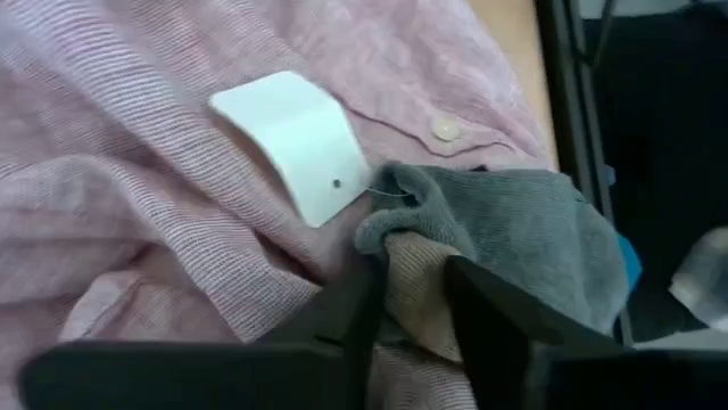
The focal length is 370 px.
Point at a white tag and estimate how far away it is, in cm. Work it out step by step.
Location: (298, 144)
Endpoints: (256, 81), (353, 200)
Size in the image = √((353 − 256)² + (200 − 81)²) = 154 px
Real size ≈ 5.0 cm
Distance = focal length × real size ÷ size in the image = 370 × 5.0 ÷ 154 = 12.0 cm
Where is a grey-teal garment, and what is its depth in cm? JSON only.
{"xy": [513, 232], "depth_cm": 12.5}
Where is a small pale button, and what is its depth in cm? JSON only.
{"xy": [447, 130], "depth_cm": 15.6}
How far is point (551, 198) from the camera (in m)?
0.130
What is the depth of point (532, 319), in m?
0.065
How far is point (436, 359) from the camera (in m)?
0.102
